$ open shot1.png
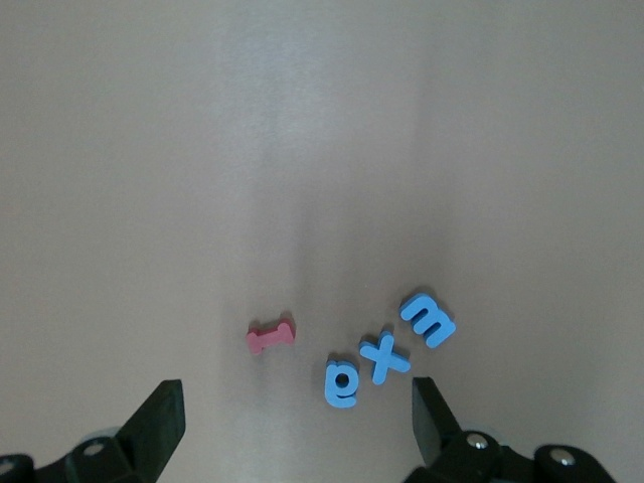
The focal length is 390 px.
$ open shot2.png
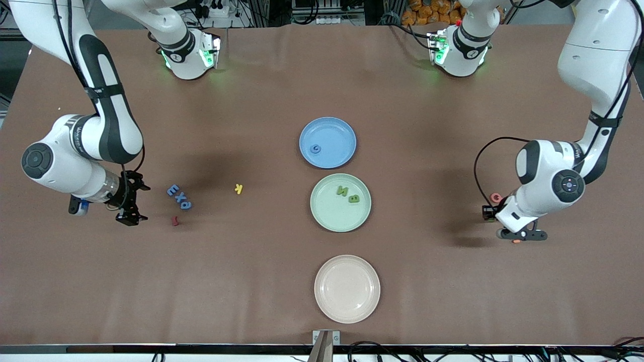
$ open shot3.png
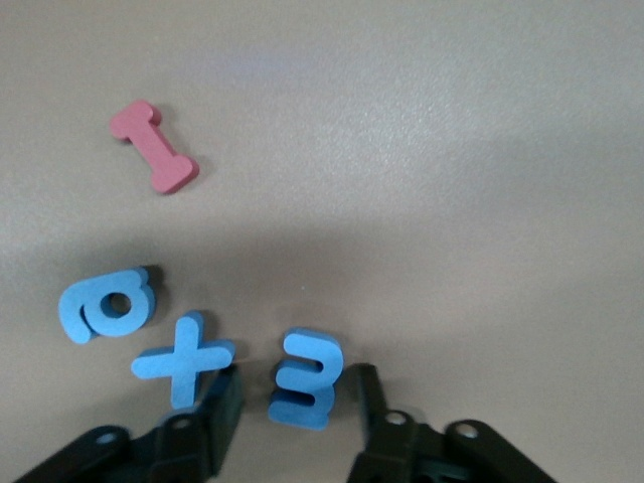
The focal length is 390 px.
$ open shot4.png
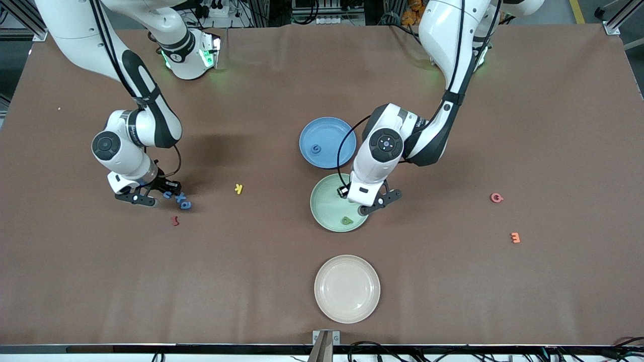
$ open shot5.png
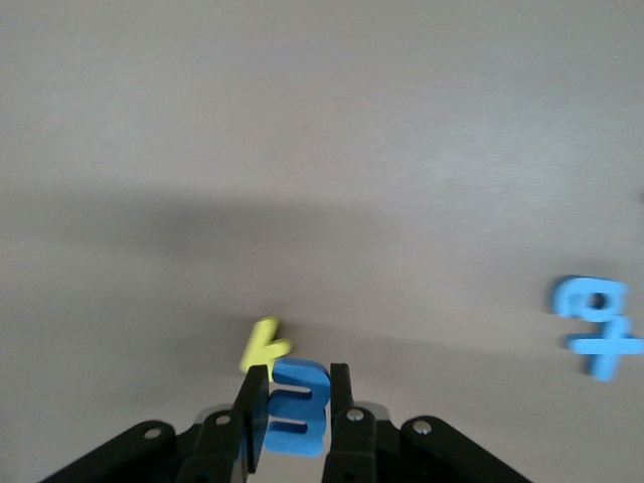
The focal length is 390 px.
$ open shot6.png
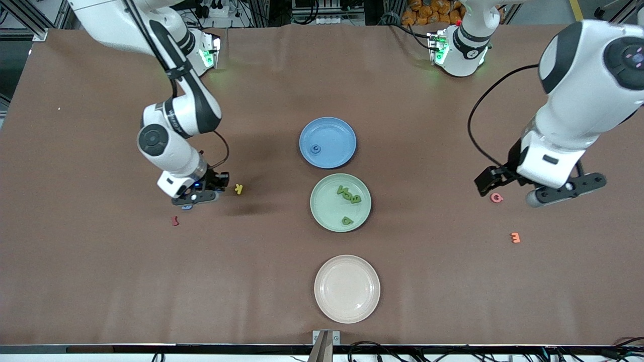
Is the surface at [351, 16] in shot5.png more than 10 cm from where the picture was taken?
Yes

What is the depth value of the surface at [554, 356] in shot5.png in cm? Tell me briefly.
Close to 22.3 cm.

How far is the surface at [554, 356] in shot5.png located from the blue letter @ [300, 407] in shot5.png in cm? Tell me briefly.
Estimated: 16.3 cm.

